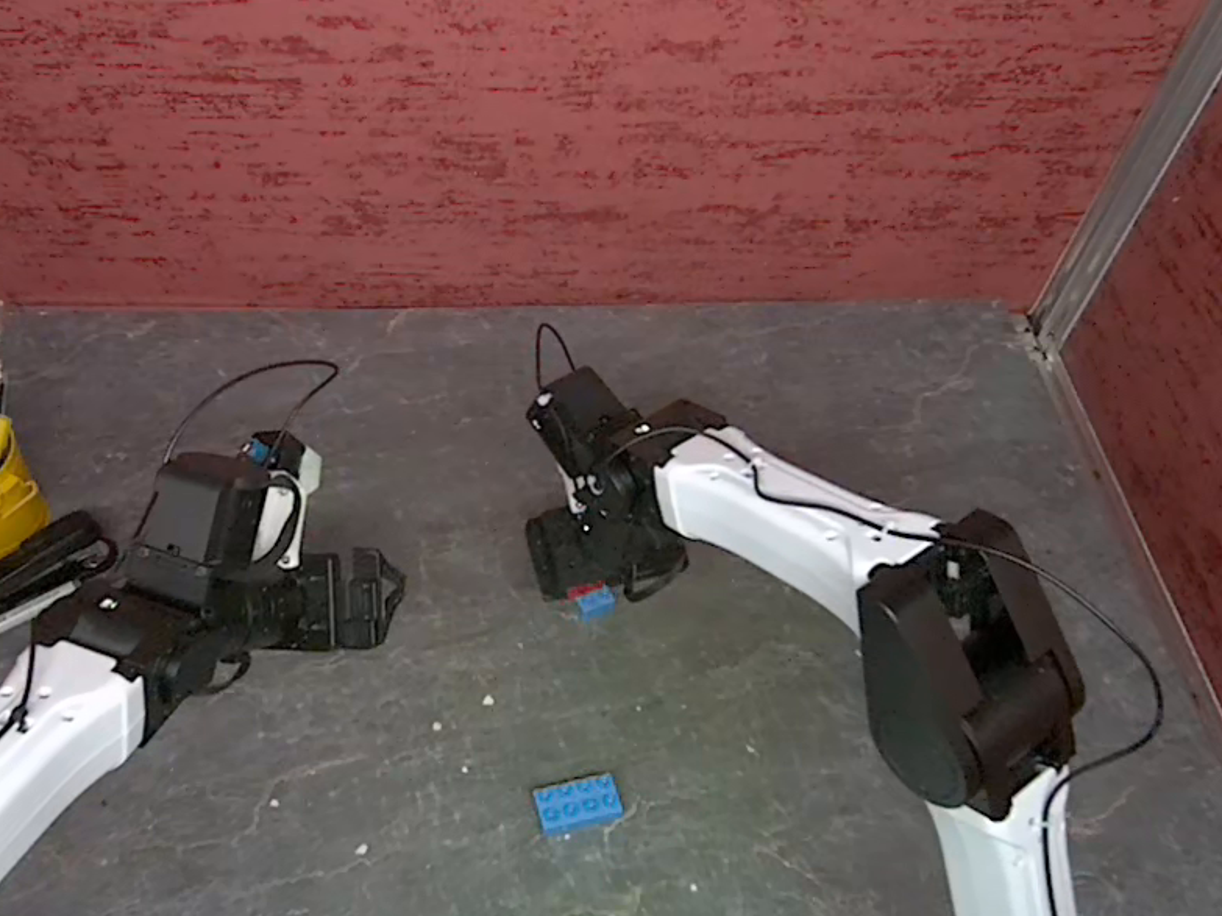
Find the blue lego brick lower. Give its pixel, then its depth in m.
(587, 801), 0.881 m
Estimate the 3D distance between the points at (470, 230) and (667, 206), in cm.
20.2
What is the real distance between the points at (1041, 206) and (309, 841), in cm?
94.3
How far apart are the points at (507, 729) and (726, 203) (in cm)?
57.0
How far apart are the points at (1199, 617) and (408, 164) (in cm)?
85.2
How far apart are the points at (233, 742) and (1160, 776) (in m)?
0.756
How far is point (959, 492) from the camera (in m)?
1.097
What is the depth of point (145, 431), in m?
1.136
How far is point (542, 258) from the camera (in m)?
1.207
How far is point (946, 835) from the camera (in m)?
0.616
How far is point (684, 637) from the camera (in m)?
0.994
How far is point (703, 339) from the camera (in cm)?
122.3
